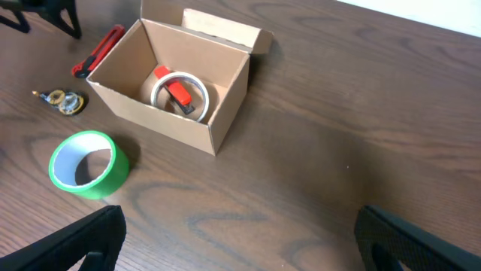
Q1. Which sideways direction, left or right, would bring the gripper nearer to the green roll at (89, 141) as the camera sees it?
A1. Left.

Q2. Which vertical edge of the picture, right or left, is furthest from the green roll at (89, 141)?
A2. Right.

